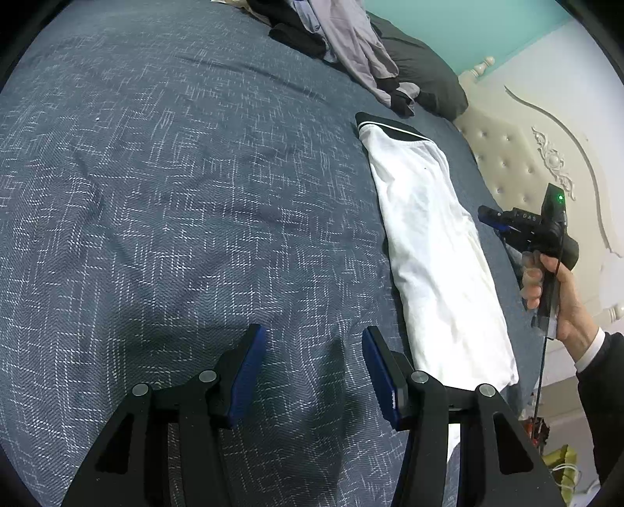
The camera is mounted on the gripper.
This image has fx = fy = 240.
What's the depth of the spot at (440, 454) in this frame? 4.1 centimetres
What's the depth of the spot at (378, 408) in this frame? 15.4 centimetres
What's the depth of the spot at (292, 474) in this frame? 9.4 centimetres
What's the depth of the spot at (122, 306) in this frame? 8.9 centimetres
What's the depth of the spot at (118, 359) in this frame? 8.0 centimetres
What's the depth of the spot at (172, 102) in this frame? 13.1 centimetres
